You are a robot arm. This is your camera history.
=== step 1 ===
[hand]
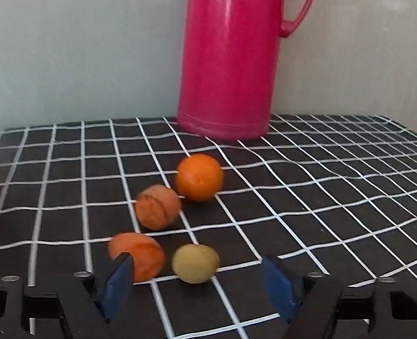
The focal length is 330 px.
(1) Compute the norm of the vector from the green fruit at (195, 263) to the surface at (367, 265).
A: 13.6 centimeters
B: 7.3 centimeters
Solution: A: 13.6 centimeters
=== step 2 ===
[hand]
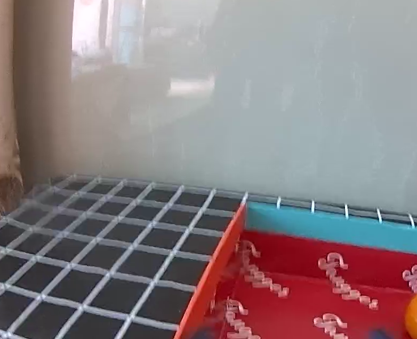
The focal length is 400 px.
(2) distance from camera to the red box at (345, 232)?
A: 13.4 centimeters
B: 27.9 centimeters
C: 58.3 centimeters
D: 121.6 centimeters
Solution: B: 27.9 centimeters
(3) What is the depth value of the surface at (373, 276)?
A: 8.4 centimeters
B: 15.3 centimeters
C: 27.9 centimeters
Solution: C: 27.9 centimeters
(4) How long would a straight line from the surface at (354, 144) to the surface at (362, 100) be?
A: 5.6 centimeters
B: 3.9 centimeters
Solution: A: 5.6 centimeters
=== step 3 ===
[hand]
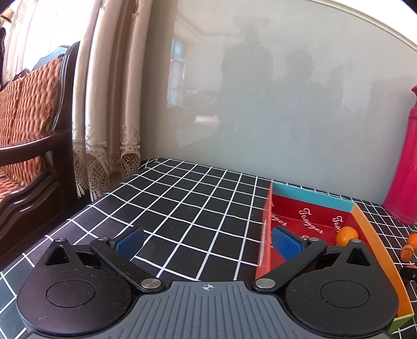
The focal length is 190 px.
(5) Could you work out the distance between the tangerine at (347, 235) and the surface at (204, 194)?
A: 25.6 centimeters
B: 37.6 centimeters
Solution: A: 25.6 centimeters
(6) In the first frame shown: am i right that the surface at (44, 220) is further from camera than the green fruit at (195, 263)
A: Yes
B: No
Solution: A: Yes
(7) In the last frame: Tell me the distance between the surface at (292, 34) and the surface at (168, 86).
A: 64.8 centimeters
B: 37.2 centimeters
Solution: B: 37.2 centimeters
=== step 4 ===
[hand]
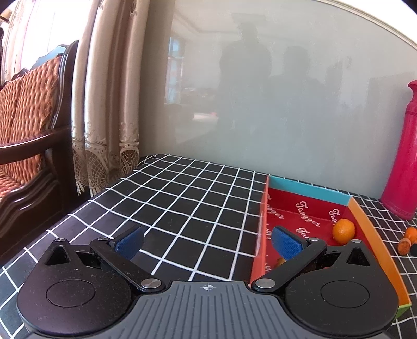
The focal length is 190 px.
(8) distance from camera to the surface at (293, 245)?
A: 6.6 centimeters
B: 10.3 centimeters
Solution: B: 10.3 centimeters
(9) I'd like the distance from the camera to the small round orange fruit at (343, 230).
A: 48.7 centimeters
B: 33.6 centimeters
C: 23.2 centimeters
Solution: C: 23.2 centimeters
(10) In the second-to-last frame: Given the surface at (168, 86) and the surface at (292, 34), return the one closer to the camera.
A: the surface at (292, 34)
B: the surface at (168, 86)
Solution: A: the surface at (292, 34)
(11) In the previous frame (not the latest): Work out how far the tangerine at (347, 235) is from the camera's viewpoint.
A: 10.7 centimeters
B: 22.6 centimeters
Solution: B: 22.6 centimeters
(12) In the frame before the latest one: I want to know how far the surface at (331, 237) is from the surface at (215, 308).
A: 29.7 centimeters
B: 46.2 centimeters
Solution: A: 29.7 centimeters
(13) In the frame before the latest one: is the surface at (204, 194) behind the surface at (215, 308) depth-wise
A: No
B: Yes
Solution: B: Yes
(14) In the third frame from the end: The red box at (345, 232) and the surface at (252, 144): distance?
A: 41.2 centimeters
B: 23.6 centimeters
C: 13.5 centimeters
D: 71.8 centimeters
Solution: B: 23.6 centimeters
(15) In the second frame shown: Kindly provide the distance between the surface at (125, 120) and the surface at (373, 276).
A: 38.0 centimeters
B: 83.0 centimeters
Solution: A: 38.0 centimeters
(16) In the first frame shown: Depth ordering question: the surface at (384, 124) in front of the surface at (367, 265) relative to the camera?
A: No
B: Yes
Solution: A: No
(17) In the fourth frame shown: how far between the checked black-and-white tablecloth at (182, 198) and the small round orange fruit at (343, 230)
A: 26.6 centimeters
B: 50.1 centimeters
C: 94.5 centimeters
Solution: A: 26.6 centimeters
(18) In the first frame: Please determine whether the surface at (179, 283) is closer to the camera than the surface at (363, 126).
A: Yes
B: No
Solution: A: Yes
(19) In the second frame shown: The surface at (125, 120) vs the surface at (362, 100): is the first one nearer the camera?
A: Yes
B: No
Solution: B: No
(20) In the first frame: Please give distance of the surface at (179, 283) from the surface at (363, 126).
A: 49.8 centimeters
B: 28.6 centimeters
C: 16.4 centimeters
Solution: A: 49.8 centimeters
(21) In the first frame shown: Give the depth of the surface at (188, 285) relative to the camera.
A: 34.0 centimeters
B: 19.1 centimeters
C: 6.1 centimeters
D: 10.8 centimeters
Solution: B: 19.1 centimeters
